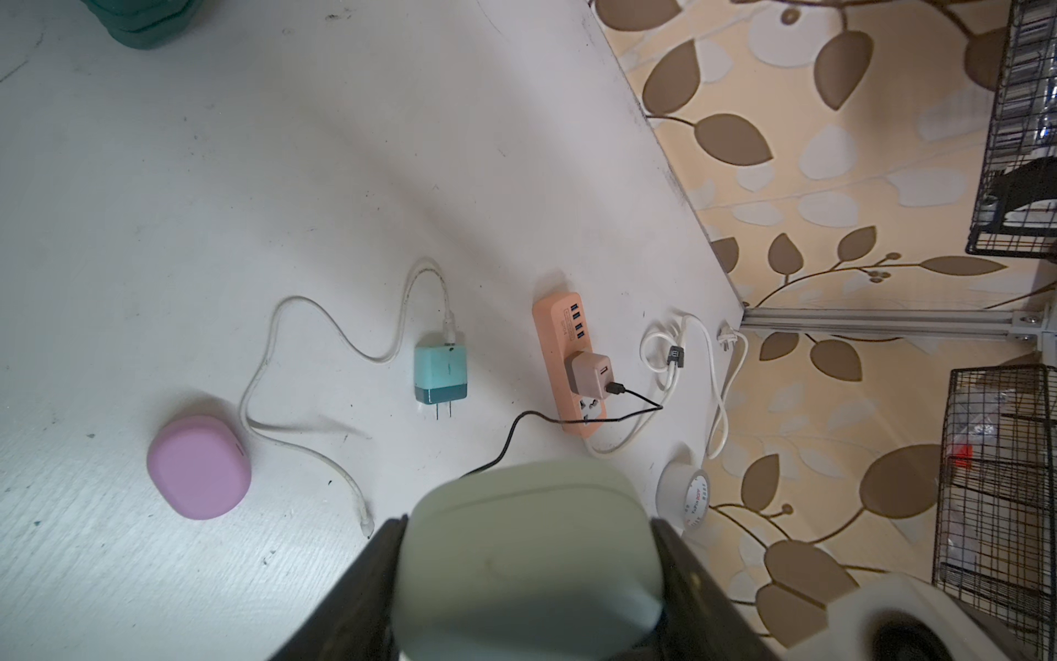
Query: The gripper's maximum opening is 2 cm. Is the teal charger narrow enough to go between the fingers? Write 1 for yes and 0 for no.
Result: 0
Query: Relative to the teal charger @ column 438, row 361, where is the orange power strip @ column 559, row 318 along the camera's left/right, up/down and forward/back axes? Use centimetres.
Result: right by 10.9 cm, up by 3.6 cm and forward by 8.4 cm
